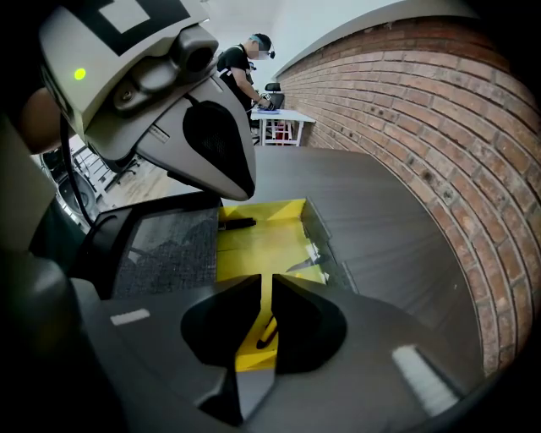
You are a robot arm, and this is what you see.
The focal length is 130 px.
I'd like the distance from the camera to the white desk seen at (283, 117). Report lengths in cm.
95.1
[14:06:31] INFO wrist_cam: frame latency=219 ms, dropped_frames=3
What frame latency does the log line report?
The log line reports a frame latency of 219 ms.
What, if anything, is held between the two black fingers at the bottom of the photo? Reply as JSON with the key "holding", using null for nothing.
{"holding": null}
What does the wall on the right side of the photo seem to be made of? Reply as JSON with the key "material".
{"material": "brick"}
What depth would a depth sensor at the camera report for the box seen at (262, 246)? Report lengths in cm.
19.3
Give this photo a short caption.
Grippers over an open yellow-lined box
